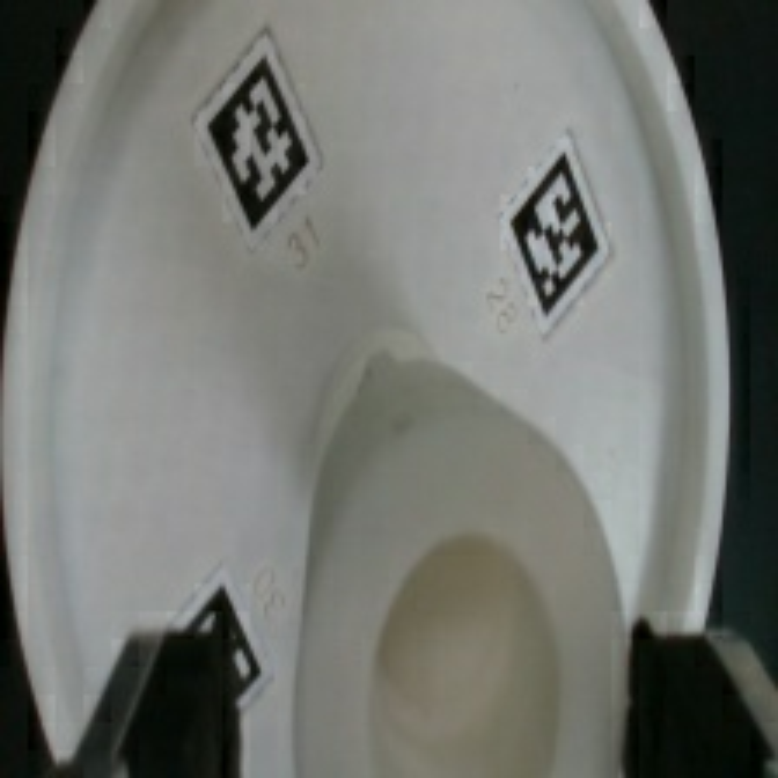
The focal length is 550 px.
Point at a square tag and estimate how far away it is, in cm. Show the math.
Location: (553, 234)
Endpoints: (513, 250), (594, 219)
Size in pixels = √((594 - 513)² + (250 - 219)²) = 87 px
Actual size ≈ 2.6 cm
Distance from the camera = focal length × actual size / size in pixels = 550 × 2.6 / 87 = 16.4 cm
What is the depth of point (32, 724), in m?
0.167
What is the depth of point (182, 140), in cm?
15.6
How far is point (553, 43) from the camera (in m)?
0.165
